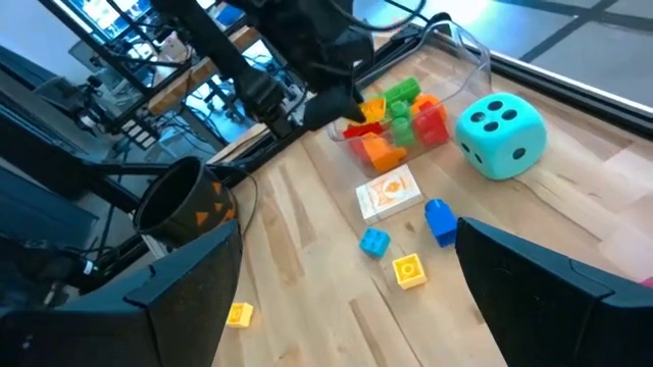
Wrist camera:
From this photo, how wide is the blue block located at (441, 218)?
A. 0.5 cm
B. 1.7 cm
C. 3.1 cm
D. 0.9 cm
C
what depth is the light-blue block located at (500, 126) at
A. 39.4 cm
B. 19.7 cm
A
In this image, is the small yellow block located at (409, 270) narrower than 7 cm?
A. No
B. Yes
B
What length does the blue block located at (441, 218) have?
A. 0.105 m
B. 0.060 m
B
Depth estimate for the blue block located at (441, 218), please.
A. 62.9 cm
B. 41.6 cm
B
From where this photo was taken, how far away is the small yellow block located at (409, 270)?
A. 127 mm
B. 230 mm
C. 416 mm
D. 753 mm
C
